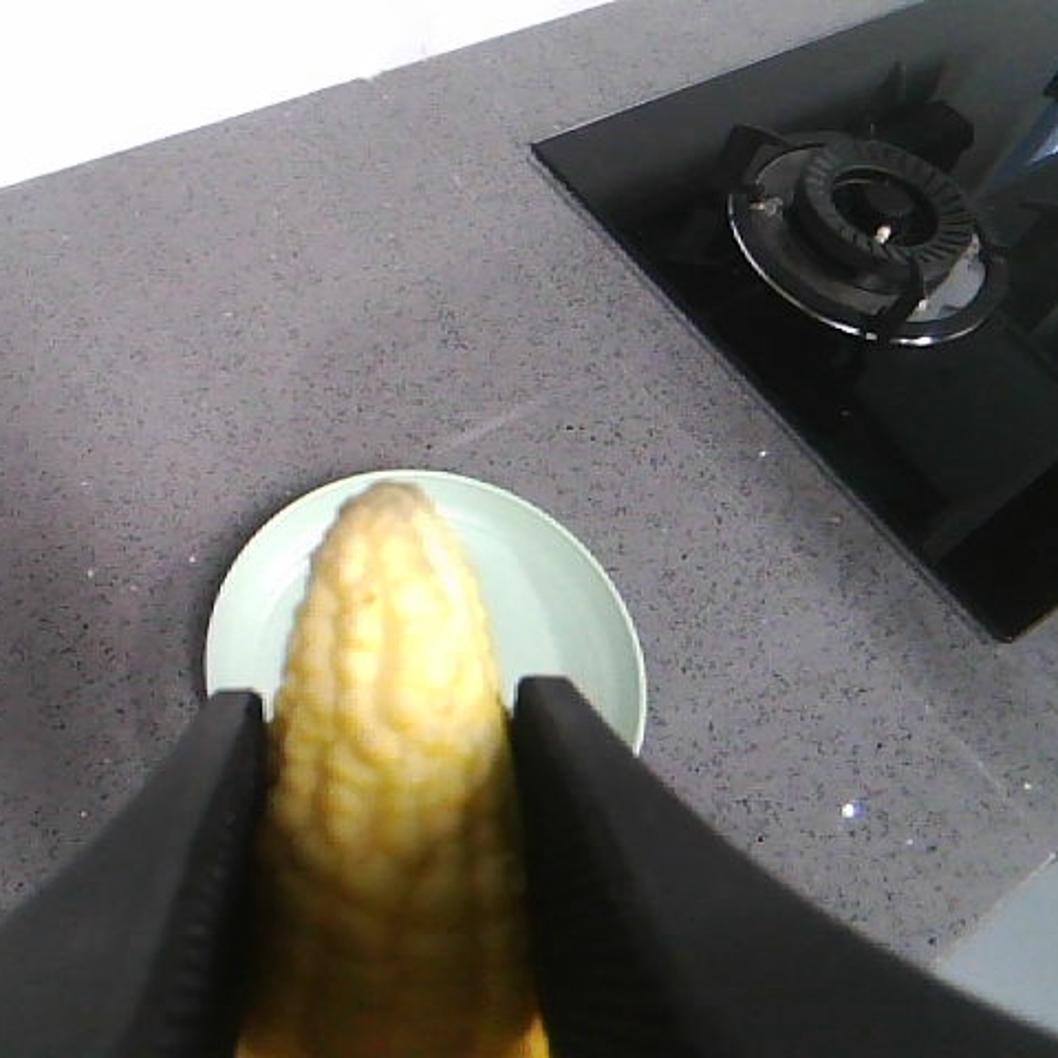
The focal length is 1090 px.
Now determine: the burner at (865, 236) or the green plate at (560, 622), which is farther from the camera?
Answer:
burner
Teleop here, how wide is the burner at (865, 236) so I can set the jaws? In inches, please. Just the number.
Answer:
6.9
